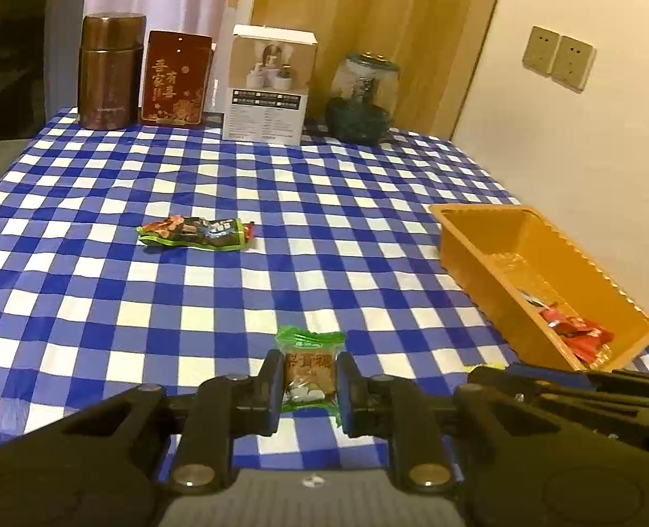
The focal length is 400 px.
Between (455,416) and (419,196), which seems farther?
(419,196)

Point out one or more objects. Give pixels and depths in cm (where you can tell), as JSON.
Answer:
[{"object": "dark green glass jar", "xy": [363, 96]}, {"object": "green-wrapped candy", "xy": [309, 371], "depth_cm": 13.7}, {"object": "long snack packet", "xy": [194, 232], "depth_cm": 38.5}, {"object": "brown metal canister", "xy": [109, 71], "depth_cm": 51.0}, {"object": "white carton", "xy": [268, 84], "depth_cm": 57.7}, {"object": "blue-and-white gingham tablecloth", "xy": [106, 298], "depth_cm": 30.8}]

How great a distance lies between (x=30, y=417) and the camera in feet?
0.66

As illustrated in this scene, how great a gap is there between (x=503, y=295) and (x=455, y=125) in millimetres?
633

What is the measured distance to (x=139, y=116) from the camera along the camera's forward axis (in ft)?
1.99

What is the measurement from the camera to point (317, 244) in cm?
44.1

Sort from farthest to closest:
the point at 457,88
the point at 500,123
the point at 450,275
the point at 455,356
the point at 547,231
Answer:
the point at 457,88 → the point at 500,123 → the point at 547,231 → the point at 450,275 → the point at 455,356

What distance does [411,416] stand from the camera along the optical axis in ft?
0.27

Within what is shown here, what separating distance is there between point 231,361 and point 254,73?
0.45 metres

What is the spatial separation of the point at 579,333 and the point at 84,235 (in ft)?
1.77

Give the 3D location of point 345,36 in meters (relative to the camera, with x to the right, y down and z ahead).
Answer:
(0.043, -0.430, 0.679)

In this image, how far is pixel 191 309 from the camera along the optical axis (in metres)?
0.33

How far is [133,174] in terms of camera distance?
0.47 metres

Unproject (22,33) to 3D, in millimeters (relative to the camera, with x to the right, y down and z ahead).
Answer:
(-592, -458, 527)

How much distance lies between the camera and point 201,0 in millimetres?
1187

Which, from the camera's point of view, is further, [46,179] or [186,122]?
[186,122]

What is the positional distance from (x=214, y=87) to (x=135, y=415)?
0.69 m

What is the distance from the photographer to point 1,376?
215 millimetres
